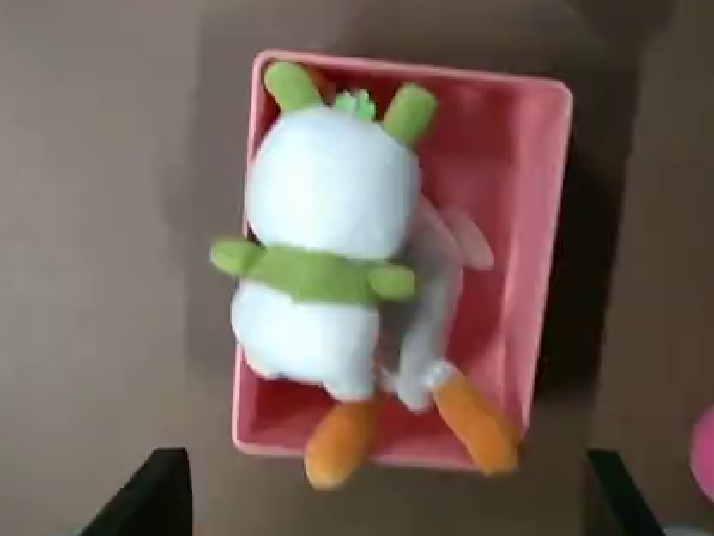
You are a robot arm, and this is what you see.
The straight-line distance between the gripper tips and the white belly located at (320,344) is 32.3 cm.
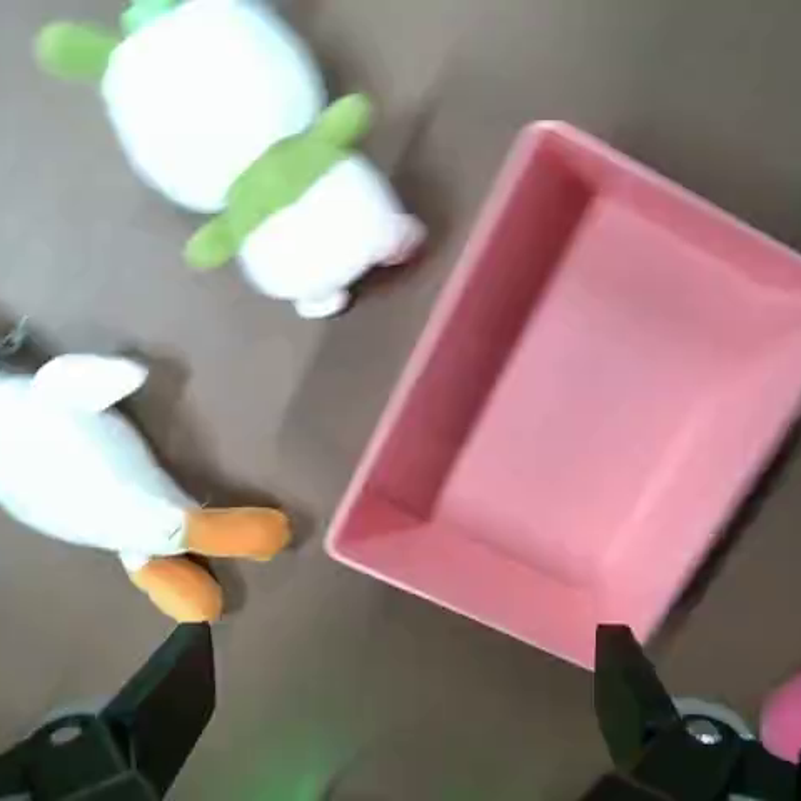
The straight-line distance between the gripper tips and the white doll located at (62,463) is 41.2 cm.
